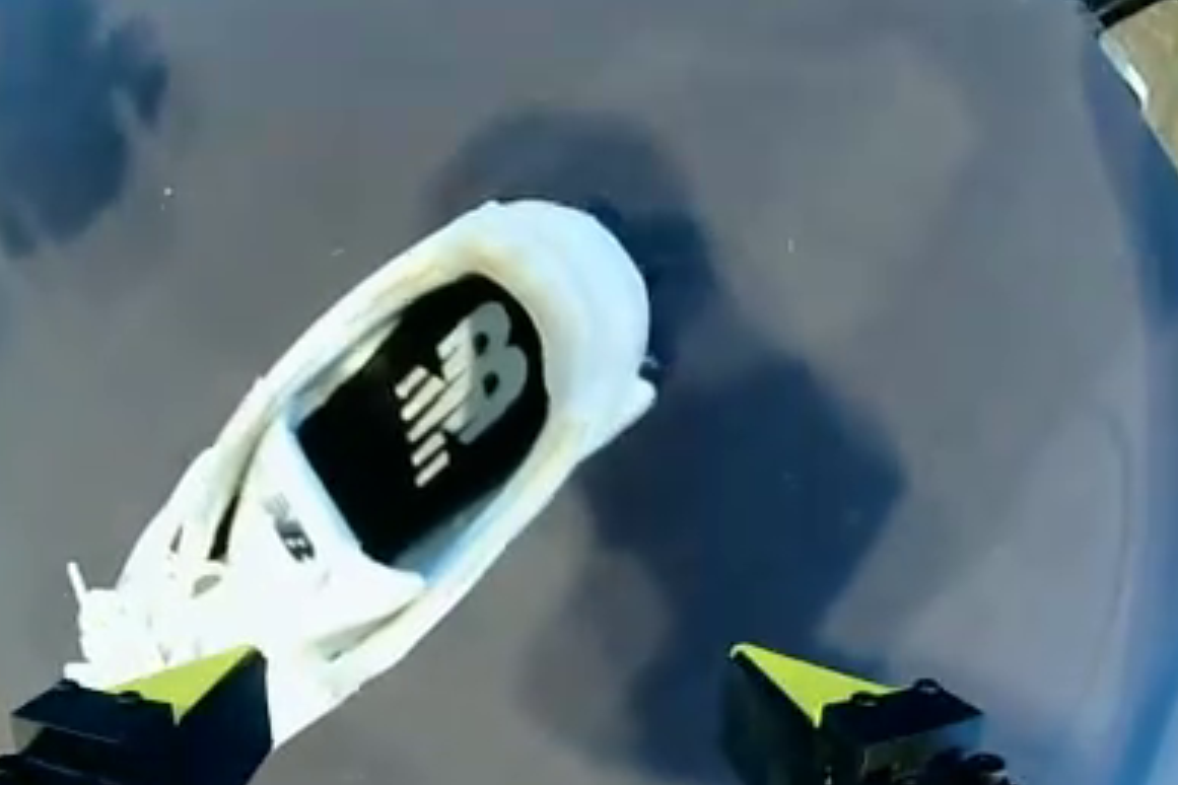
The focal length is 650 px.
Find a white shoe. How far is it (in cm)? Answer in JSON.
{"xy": [415, 430], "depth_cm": 20.4}
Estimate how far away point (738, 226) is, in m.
0.225
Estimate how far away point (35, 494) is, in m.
0.276
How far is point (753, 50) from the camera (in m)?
0.213
